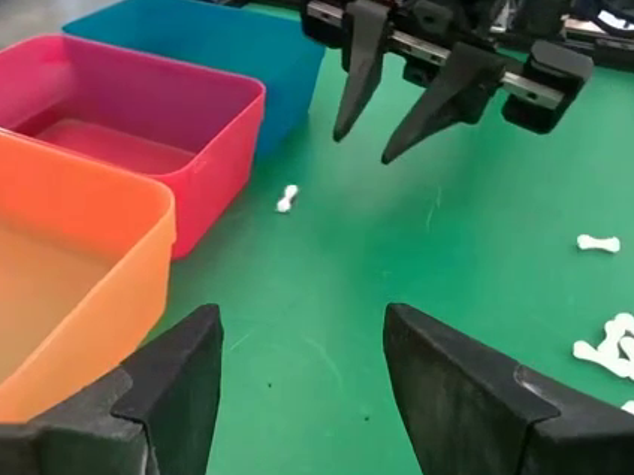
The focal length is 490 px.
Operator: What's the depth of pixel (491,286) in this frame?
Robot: 29.6 cm.
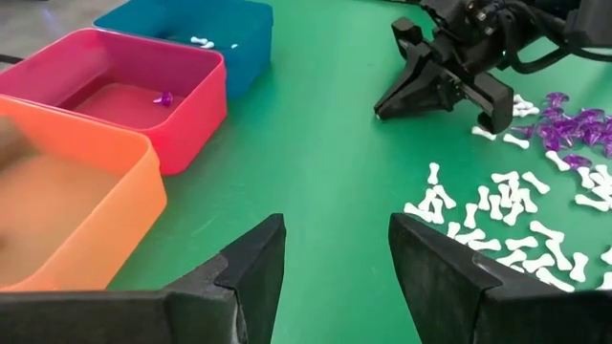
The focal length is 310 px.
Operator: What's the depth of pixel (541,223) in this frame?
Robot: 27.0 cm.
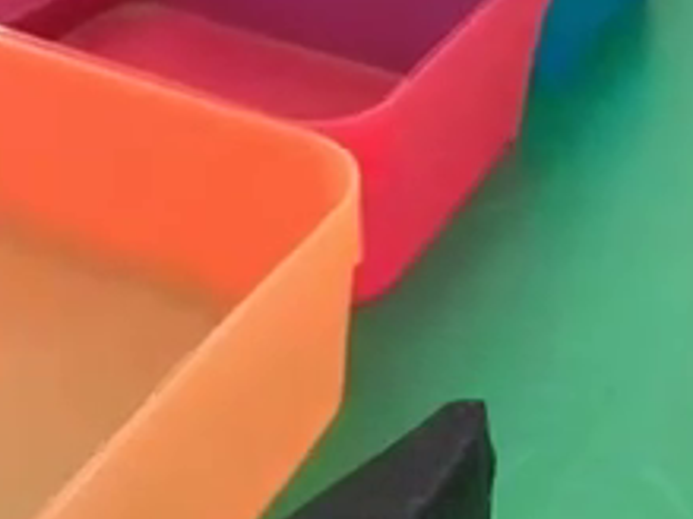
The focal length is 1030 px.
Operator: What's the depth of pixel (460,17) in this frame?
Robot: 34.2 cm.
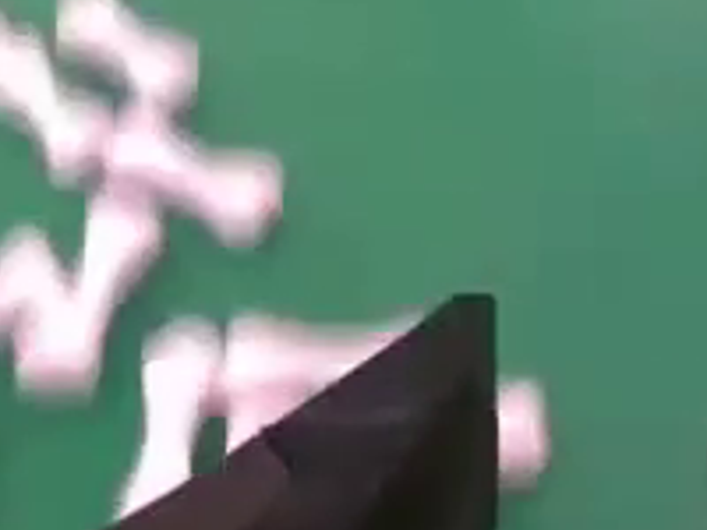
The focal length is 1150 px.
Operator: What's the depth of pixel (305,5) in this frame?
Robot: 18.0 cm.
